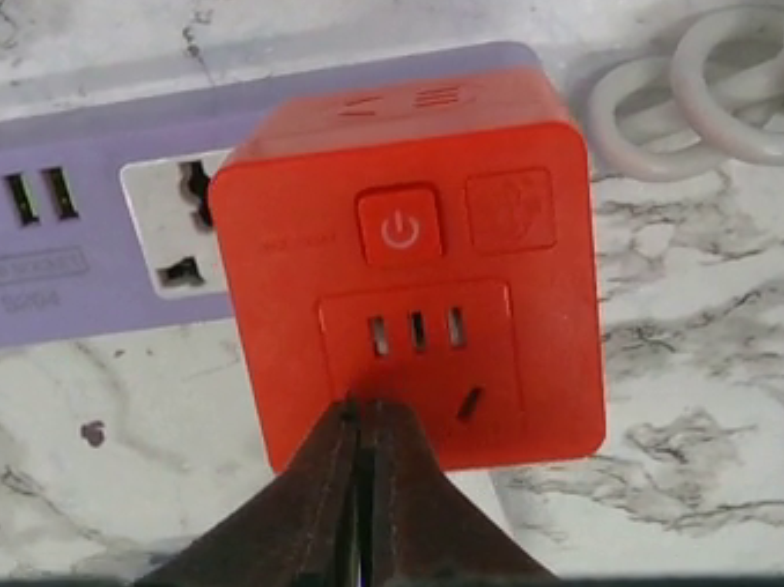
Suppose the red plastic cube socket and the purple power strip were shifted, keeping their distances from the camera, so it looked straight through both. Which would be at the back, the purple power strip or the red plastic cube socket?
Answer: the purple power strip
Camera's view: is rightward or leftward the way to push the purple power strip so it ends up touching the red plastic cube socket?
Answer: rightward
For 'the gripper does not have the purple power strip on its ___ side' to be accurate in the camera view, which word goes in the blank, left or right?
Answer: right
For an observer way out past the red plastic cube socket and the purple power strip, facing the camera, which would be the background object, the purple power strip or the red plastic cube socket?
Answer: the red plastic cube socket
